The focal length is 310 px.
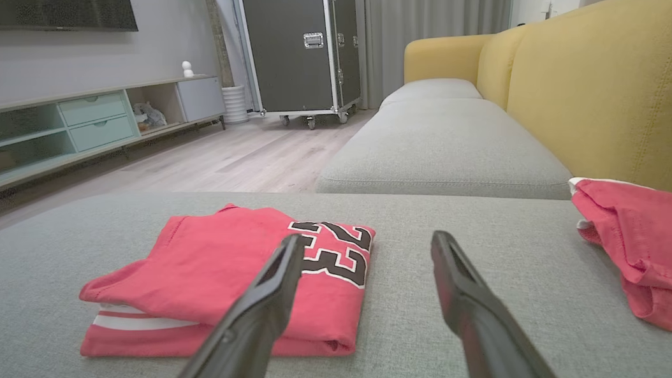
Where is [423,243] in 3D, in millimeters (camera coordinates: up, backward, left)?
(-57, -315, -90)

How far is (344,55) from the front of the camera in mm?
2844

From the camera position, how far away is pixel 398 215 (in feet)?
1.262

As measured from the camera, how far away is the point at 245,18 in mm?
2640

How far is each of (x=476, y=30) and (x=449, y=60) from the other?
3.166 feet

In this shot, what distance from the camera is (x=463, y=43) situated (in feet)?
8.127

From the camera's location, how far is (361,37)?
3.449 meters

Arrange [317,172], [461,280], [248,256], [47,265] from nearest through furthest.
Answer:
[461,280], [248,256], [47,265], [317,172]

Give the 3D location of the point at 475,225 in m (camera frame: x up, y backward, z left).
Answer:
(-0.041, -0.343, -0.159)

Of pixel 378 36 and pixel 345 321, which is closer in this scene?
pixel 345 321

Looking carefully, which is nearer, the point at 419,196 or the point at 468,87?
the point at 419,196

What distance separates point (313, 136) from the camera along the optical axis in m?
2.590

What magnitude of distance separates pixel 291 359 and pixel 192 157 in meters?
2.358

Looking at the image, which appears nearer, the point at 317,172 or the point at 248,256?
the point at 248,256

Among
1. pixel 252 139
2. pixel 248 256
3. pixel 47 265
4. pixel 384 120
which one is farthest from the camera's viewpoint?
pixel 252 139

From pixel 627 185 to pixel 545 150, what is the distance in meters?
0.453

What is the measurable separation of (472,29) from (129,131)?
314.0 centimetres

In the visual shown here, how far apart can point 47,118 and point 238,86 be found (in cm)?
177.2

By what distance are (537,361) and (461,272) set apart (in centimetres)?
3.1

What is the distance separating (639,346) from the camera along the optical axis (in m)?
0.181

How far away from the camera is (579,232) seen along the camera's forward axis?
298 mm

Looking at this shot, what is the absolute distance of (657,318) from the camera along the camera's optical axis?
190 mm

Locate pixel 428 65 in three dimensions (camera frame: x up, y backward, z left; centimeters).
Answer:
(101.0, -261.6, -76.5)
